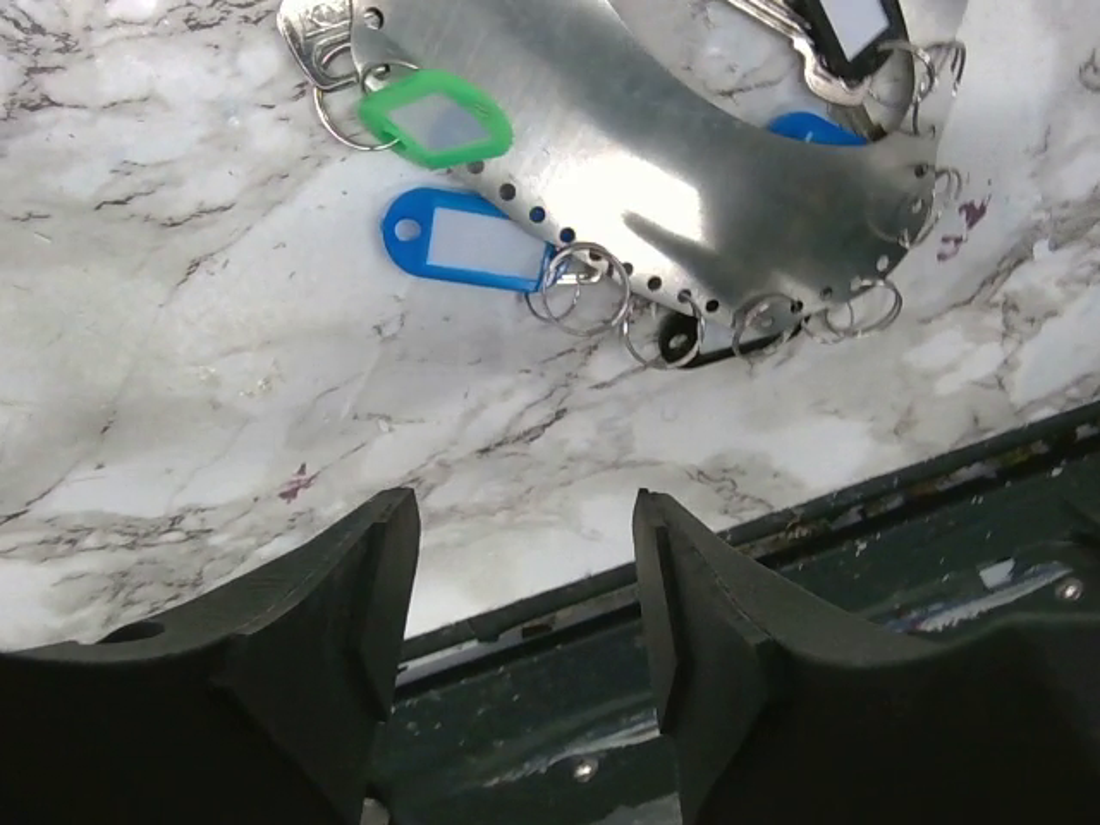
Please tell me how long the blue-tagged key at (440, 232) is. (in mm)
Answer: I'd put the blue-tagged key at (440, 232) at 45mm.
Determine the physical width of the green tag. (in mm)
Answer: I'd say 28mm.
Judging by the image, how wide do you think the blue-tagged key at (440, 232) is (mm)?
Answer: I'd estimate 22mm.
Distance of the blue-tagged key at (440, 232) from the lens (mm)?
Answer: Maybe 169mm.
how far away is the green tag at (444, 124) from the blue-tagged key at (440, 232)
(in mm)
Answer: Roughly 26mm.
